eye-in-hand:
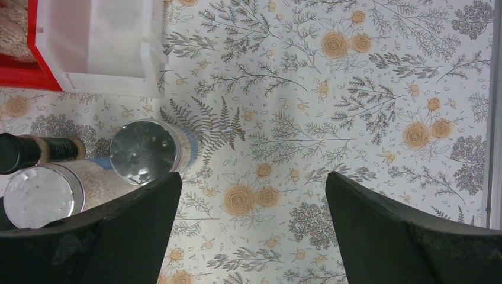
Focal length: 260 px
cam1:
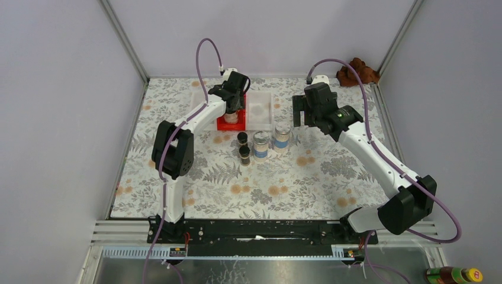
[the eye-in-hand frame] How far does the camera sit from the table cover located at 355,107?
14.8 inches
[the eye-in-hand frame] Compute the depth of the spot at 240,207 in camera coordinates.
14.5 inches
